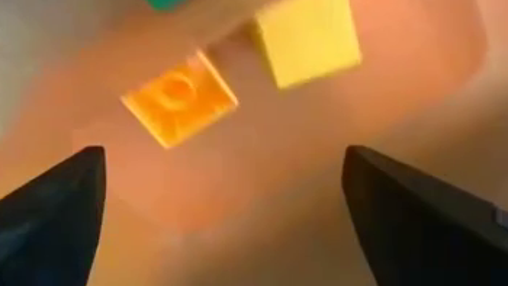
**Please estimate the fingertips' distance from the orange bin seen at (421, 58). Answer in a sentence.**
It measures 12.9 cm.

